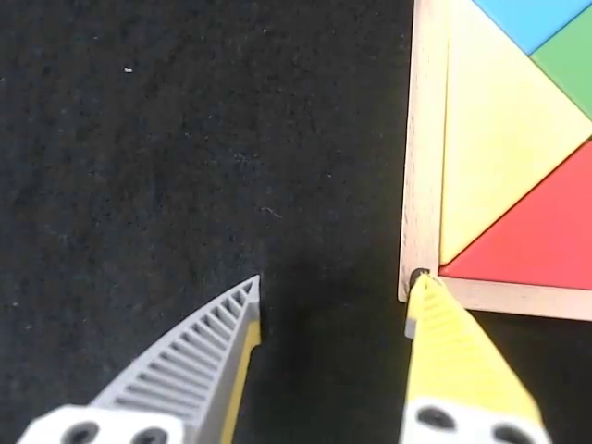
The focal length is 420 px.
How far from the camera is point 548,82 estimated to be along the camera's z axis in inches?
5.65

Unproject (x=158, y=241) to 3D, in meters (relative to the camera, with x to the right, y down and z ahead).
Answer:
(-0.043, 0.009, 0.141)

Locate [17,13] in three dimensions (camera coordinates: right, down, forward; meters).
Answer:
(-0.099, -0.075, 0.154)

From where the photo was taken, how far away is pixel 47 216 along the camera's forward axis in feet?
0.468

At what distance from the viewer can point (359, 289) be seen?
13.9 centimetres

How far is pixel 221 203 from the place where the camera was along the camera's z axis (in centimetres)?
14.3

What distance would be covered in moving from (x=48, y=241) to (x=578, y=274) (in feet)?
0.571

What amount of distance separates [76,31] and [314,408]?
0.155 meters

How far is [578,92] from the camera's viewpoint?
0.143 metres

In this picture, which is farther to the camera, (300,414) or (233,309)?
(300,414)

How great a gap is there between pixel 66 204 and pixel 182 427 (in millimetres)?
101

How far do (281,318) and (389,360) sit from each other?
3.7 cm

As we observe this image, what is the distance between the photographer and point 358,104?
0.147 m

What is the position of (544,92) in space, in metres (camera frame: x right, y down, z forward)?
(0.088, -0.042, 0.143)

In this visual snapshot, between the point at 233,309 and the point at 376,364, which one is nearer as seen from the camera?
the point at 233,309

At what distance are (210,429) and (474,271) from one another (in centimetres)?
9.7

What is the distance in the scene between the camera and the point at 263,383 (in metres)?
0.136

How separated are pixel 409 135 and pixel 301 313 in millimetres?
70

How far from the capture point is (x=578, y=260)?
136 millimetres

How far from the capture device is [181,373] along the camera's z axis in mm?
87
